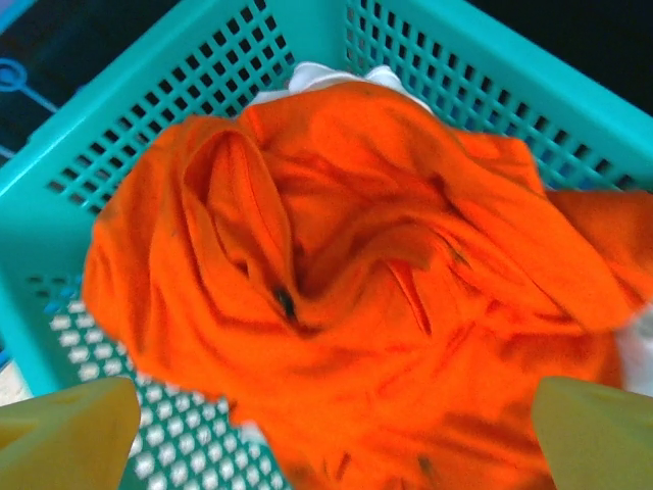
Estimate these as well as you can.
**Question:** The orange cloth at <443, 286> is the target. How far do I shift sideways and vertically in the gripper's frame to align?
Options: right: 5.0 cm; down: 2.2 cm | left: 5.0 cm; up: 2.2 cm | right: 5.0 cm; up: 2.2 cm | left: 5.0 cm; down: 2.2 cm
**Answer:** right: 5.0 cm; down: 2.2 cm

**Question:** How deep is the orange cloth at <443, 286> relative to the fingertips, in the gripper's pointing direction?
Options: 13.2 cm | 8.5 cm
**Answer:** 8.5 cm

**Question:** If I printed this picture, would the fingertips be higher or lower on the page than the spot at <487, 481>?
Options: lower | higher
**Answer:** higher

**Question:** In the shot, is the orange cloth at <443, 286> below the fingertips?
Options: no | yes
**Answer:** no

